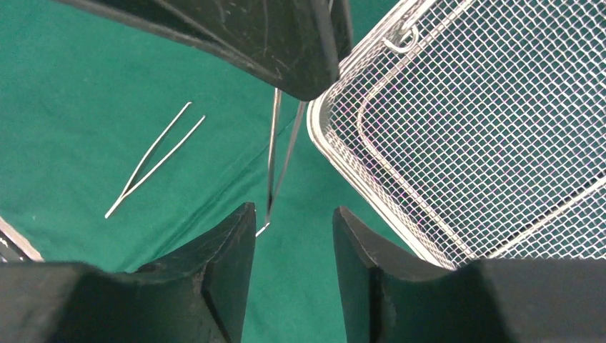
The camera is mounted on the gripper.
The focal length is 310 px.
Tell me if the spot at (351, 259) is farther away than the spot at (16, 153).
Answer: no
From this vantage point, how far off is the spot at (465, 236)?
Answer: 235 mm
Depth of the spot at (247, 228) from the viewer?
Answer: 128 mm
How long would a straight line from the spot at (351, 259) to the spot at (178, 69) be?
Answer: 220 mm
What's the depth of the spot at (178, 69) in this frame?
Answer: 249 mm
please estimate depth for the spot at (138, 209)
Answer: 278 mm
Next, the distance between the spot at (465, 236) and the spot at (16, 153).
Answer: 403 mm
I want to know how far the spot at (209, 226) is from the camera.
Answer: 269 mm
